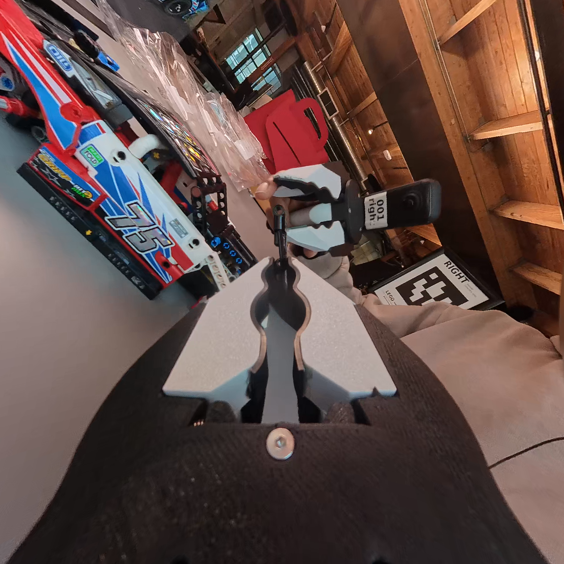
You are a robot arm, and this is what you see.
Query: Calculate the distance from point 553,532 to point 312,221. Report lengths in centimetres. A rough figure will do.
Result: 30 centimetres
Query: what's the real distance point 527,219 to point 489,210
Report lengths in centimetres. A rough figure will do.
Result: 64 centimetres
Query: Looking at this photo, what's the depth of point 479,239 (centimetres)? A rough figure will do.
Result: 398 centimetres
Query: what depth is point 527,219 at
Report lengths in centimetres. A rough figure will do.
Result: 322 centimetres
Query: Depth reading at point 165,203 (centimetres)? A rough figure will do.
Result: 15 centimetres
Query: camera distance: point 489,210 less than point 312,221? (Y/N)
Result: N
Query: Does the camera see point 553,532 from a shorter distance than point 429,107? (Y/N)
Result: Y
